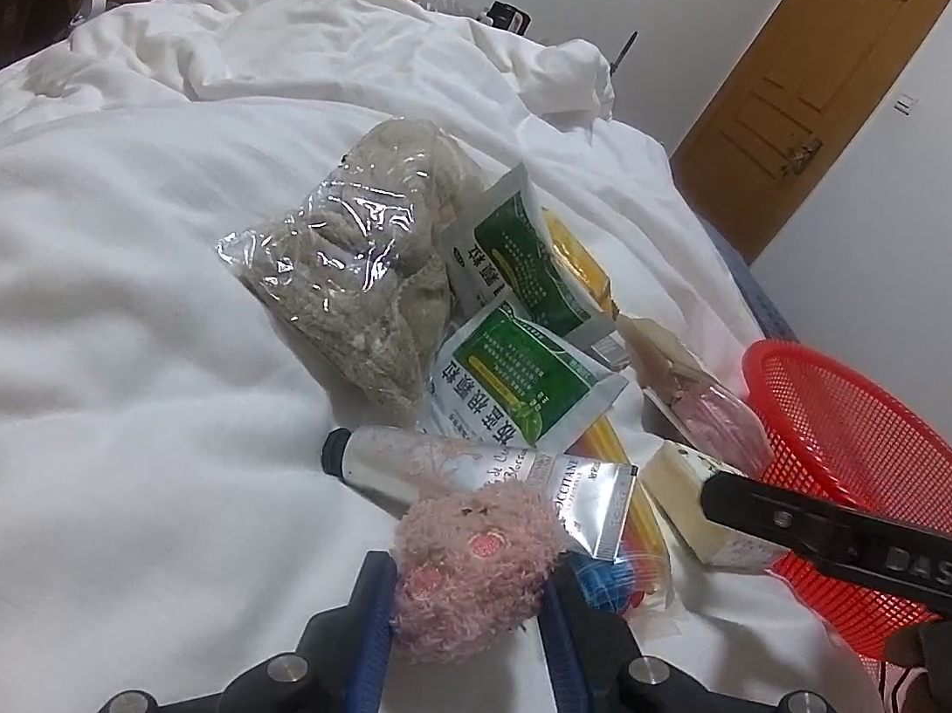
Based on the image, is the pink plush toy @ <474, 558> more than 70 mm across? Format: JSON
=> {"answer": false}
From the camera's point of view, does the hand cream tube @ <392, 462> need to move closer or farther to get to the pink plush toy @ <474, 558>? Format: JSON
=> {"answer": "closer"}
